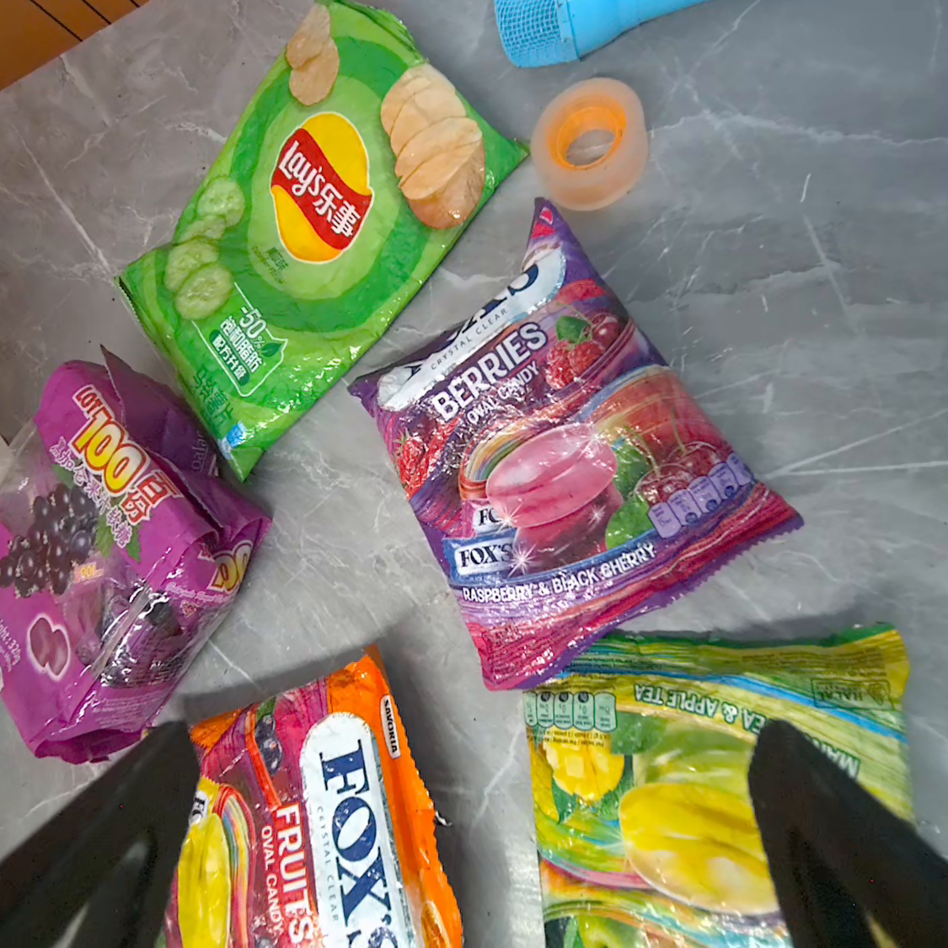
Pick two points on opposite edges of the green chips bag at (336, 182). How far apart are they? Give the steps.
Real size ≈ 20.8 cm
Edge pixels: (181, 378), (429, 65)
Size in the image = sqrt((429 - 181)^2 + (378 - 65)^2) = 399 px
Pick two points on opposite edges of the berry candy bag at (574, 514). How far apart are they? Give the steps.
Real size ≈ 13.1 cm
Edge pixels: (436, 340), (650, 610)
Size in the image = sqrt((650 - 436)^2 + (610 - 340)^2) = 345 px
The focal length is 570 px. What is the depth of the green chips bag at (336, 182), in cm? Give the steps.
Depth = focal length * real size / size in the image = 570 * 20.8 / 399 = 29.7 cm
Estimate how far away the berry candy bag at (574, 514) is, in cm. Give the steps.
Depth = focal length * real size / size in the image = 570 * 13.1 / 345 = 21.6 cm
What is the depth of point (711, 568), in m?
0.21
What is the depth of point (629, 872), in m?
0.19
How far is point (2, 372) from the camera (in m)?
0.44
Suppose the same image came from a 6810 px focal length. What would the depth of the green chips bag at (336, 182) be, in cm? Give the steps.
Depth = focal length * real size / size in the image = 6810 * 20.8 / 399 = 355.0 cm
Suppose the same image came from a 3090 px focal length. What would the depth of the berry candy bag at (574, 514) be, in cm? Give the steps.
Depth = focal length * real size / size in the image = 3090 * 13.1 / 345 = 117.3 cm
